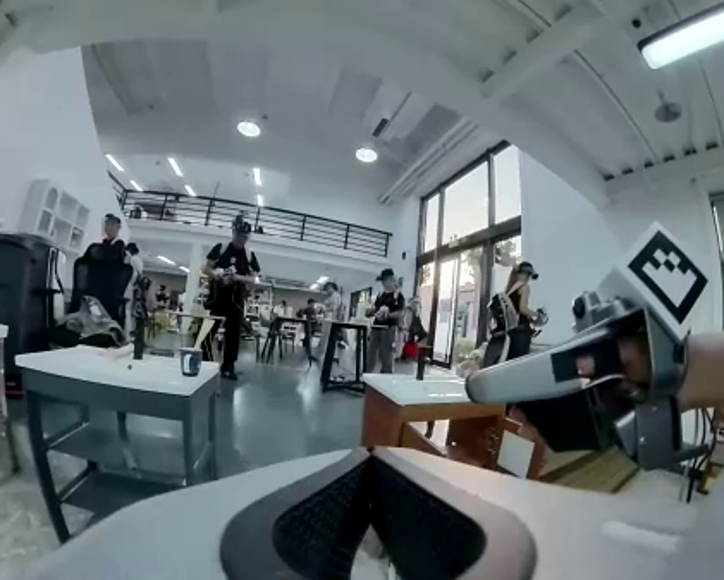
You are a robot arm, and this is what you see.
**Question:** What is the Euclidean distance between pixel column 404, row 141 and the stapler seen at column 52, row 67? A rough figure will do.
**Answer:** I can't tell, because I don't see any stapler.

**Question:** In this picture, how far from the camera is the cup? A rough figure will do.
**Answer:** 0.8 m

